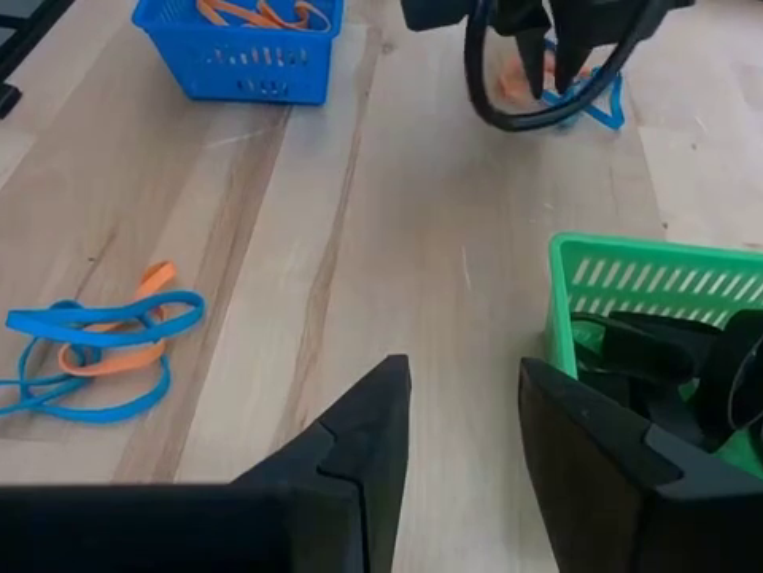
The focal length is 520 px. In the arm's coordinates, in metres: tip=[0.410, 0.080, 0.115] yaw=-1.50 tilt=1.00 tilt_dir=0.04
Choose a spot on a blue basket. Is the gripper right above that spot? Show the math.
Blue basket: pixel (232, 62)
Going straight down, the gripper lands at: (432, 513)
Gap right in the picture ≈ -0.117 m
Gap up in the picture ≈ 0.235 m
Picture right, in the arm's axes = (cos(yaw), sin(yaw)) = (cos(-1.50), sin(-1.50)) = (0.071, -0.997)
Picture up, in the arm's axes = (-sin(yaw), cos(yaw)) = (0.997, 0.071)
Move = gap right * picture right + gap up * picture up = -0.117 * (0.071, -0.997) + 0.235 * (0.997, 0.071) = (0.226, 0.133) m
Target = tip + move = (0.410, 0.080) + (0.226, 0.133) = (0.636, 0.213) m
Length of the move = sqrt(0.226^2 + 0.133^2) = 0.262 m
Lined up (within 0.02 m)? 0.262 >= 0.02, so no
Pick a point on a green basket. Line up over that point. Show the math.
Green basket: pixel (666, 279)
Going straight down, the gripper lands at: (432, 513)
Gap right in the picture ≈ 0.105 m
Gap up in the picture ≈ 0.090 m
Picture right, in the arm's axes = (cos(yaw), sin(yaw)) = (cos(-1.50), sin(-1.50)) = (0.071, -0.997)
Picture up, in the arm's axes = (-sin(yaw), cos(yaw)) = (0.997, 0.071)
Move = gap right * picture right + gap up * picture up = 0.105 * (0.071, -0.997) + 0.090 * (0.997, 0.071) = (0.097, -0.098) m
Target = tip + move = (0.410, 0.080) + (0.097, -0.098) = (0.507, -0.018) m
Length of the move = sqrt(0.097^2 + (-0.098)^2) = 0.138 m
Lined up before the move (within 0.02 m)? 0.138 >= 0.02, so no
